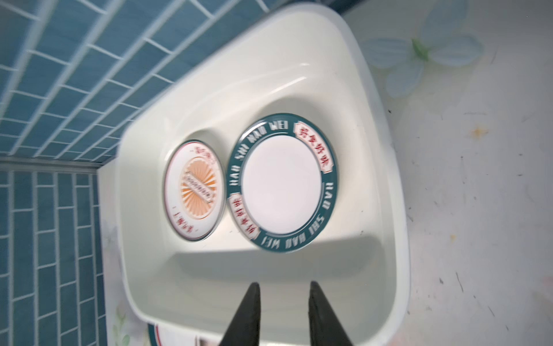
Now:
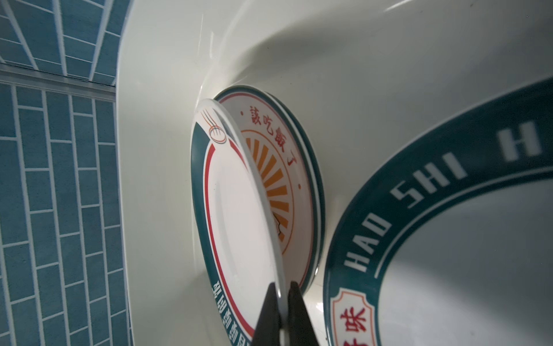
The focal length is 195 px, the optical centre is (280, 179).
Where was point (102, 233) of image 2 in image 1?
[94, 279]
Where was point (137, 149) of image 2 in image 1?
[156, 178]
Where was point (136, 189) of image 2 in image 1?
[156, 199]
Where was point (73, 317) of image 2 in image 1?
out of view
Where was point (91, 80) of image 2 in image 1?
[92, 160]
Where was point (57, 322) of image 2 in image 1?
out of view
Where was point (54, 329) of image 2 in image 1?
out of view
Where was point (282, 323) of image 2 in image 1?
on the gripper
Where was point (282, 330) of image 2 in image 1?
on the gripper
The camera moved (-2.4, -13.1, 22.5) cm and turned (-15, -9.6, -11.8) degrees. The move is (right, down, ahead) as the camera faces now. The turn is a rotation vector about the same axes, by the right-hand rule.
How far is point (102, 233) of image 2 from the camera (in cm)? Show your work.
Same point in image 1: (94, 279)
Lens distortion: small, but non-square pixels can throw off triangulation
Depth by eye ≈ 53.7 cm
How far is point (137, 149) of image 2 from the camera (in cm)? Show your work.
Same point in image 1: (156, 178)
Lens distortion: small
Corrected for the turn = (156, 178) rotated by (15, 9.6, 11.8) degrees = (201, 107)
Shift in x = 201 − 137 = 64 px
Pixels from centre = 201 − 280 = -79 px
Depth = (focal length × move right − pixels from centre × move ahead) ÷ shift = (195 × (-2.4) − (-79) × 22.5) ÷ 64 = (-468 − (-1777.5)) ÷ 64 = 1309.5 ÷ 64 = 20.5 cm
